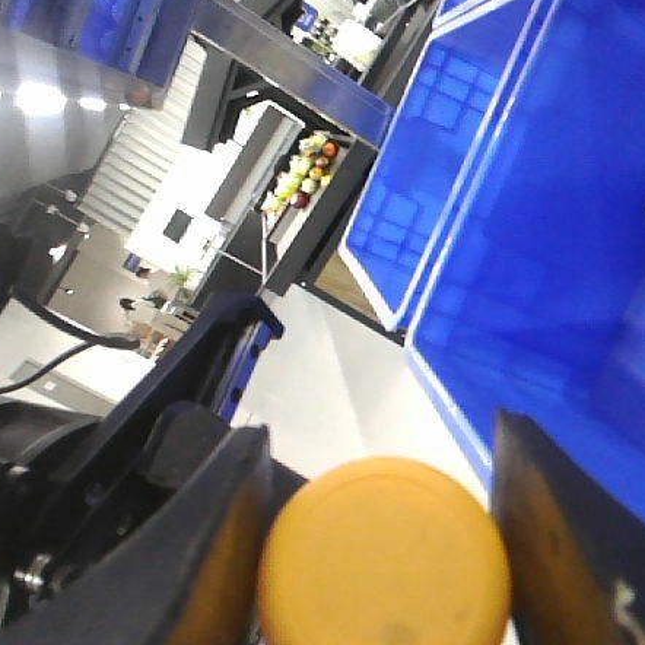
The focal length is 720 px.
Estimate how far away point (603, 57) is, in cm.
53.9
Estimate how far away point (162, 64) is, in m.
0.916
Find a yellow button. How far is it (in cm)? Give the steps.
Pixel: (384, 556)
Opposite edges: (264, 551), (504, 551)
Apparent size = 504 - 264 = 240 px
True size ≈ 3.3 cm
Distance = focal length × true size / apparent size = 720 × 3.3 / 240 = 9.9 cm
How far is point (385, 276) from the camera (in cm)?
92.0
